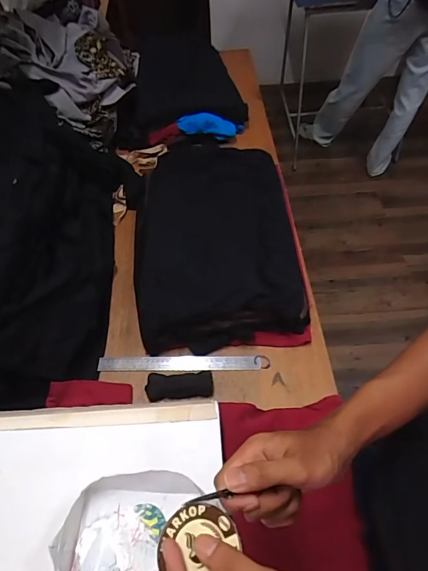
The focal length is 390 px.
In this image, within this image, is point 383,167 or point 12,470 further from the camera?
point 383,167

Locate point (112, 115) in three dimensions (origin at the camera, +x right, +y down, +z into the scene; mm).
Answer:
(-288, -480, 1100)

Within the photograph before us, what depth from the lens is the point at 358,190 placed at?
7.218 feet

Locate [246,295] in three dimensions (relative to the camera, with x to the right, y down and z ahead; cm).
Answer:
(6.3, 1.9, 75.8)

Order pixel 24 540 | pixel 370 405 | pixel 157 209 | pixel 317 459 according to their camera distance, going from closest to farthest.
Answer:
pixel 317 459 → pixel 370 405 → pixel 24 540 → pixel 157 209

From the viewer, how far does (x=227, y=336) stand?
2.582ft

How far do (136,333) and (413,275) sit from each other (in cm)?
153.1

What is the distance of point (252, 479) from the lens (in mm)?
321

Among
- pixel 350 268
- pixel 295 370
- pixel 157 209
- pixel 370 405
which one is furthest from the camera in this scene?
pixel 350 268

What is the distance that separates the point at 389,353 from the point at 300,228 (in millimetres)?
763

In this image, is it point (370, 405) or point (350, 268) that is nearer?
point (370, 405)

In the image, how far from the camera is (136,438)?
1.794 feet

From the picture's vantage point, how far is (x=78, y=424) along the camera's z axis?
560mm

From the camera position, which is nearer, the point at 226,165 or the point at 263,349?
the point at 263,349

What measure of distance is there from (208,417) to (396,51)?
6.528 feet

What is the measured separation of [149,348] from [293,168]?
179.0 cm

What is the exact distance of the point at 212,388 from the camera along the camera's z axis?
2.437 ft

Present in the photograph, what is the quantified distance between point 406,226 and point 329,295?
2.154 ft

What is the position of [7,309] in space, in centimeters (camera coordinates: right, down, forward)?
(-33.7, 3.9, 63.5)

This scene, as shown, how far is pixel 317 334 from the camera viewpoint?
2.673 ft

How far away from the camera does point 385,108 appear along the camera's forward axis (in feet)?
8.136

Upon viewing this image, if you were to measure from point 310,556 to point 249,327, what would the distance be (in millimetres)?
393

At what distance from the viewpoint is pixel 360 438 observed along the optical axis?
1.226ft
